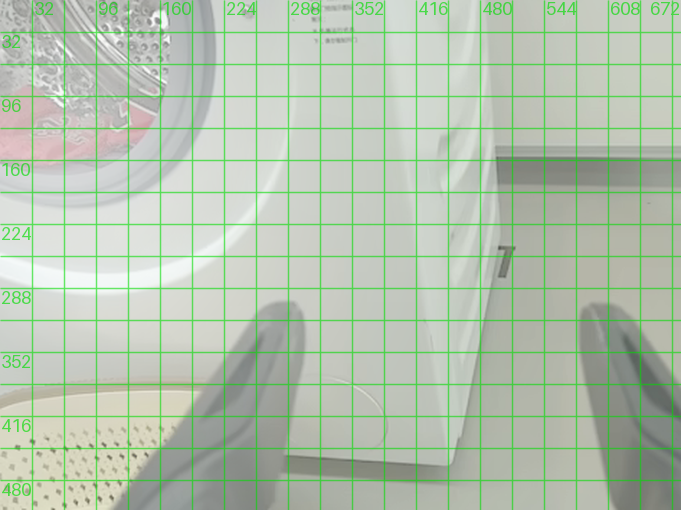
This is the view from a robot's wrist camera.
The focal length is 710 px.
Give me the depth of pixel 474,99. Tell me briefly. The image puts pixel 474,99 at a depth of 30.6 inches.
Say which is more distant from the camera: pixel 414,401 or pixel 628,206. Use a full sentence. Depth comparison of pixel 414,401 and pixel 628,206: the farther is pixel 628,206.
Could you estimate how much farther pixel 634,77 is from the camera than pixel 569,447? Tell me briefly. Depth-wise, pixel 634,77 exceeds pixel 569,447 by 12.1 inches.
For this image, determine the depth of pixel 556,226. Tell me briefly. Pixel 556,226 sits 41.6 inches from the camera.
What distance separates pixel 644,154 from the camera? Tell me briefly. Along the camera's viewing axis, pixel 644,154 is 40.8 inches out.
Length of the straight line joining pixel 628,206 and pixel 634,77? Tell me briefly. distance from pixel 628,206 to pixel 634,77 is roughly 7.8 inches
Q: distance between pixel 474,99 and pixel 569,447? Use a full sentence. The vector from pixel 474,99 to pixel 569,447 has a length of 15.2 inches.
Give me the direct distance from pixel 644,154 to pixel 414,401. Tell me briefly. The distance from pixel 644,154 to pixel 414,401 is 25.5 inches.
